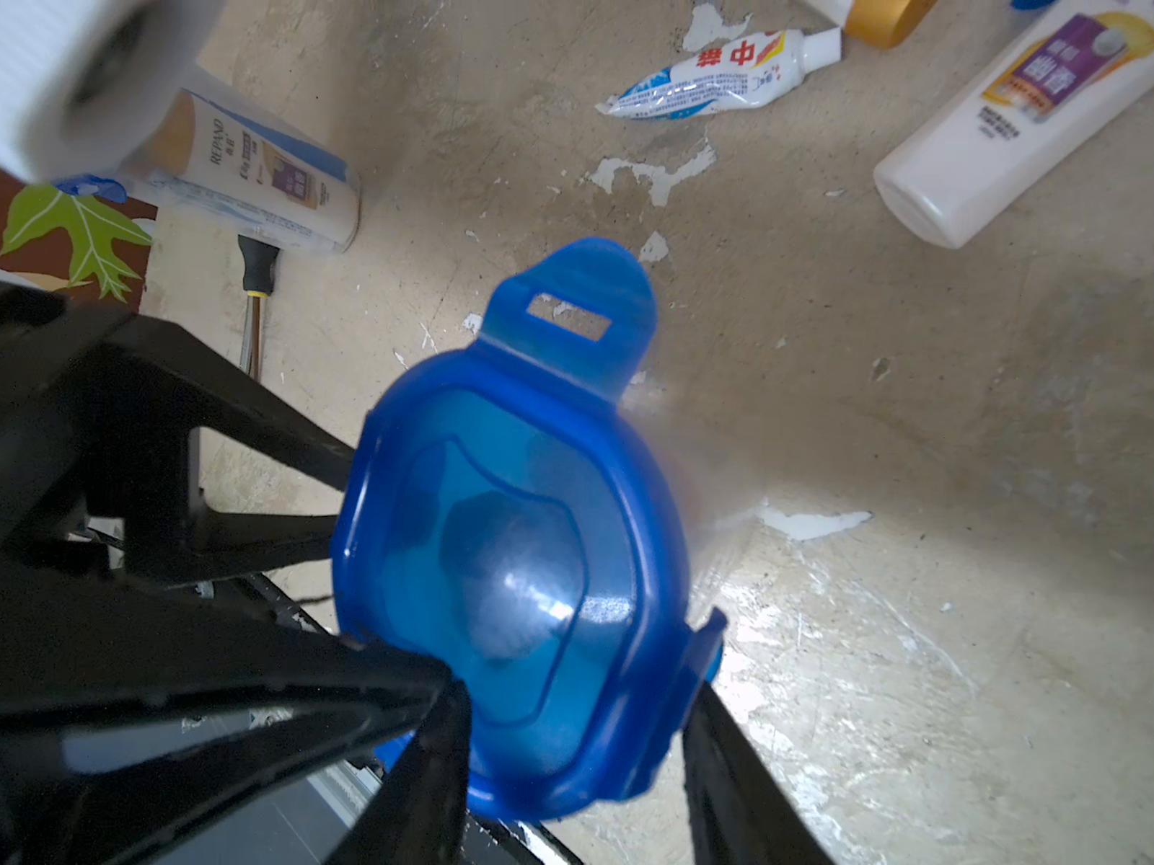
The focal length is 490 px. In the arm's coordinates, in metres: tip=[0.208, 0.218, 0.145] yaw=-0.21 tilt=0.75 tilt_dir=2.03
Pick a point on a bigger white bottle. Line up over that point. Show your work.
Bigger white bottle: pixel (1097, 49)
Spot straight below the gripper: (574, 708)
Offset right in the image ~ 0.117 m
Offset up in the image ~ 0.163 m
Image right, in the arm's axes = (cos(yaw), sin(yaw)) = (cos(-0.21), sin(-0.21)) = (0.978, -0.208)
Image up, in the arm's axes = (-sin(yaw), cos(yaw)) = (0.208, 0.978)
Move = offset right * image right + offset up * image up = 0.117 * (0.978, -0.208) + 0.163 * (0.208, 0.978) = (0.148, 0.135) m
Target = tip + move = (0.208, 0.218) + (0.148, 0.135) = (0.356, 0.353) m
Distance to move = sqrt(0.148**2 + 0.135**2) = 0.200 m
Already lined up (within 0.02 m)? 0.200 >= 0.02, so no
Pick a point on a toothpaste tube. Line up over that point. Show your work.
Toothpaste tube: pixel (741, 73)
Spot straight below the gripper: (574, 708)
Offset right in the image ~ 0.014 m
Offset up in the image ~ 0.207 m
Image right, in the arm's axes = (cos(yaw), sin(yaw)) = (cos(-0.21), sin(-0.21)) = (0.978, -0.208)
Image up, in the arm's axes = (-sin(yaw), cos(yaw)) = (0.208, 0.978)
Move = offset right * image right + offset up * image up = 0.014 * (0.978, -0.208) + 0.207 * (0.208, 0.978) = (0.057, 0.200) m
Target = tip + move = (0.208, 0.218) + (0.057, 0.200) = (0.265, 0.418) m
Distance to move = sqrt(0.057**2 + 0.200**2) = 0.208 m
Already lined up (within 0.02 m)? 0.208 >= 0.02, so no
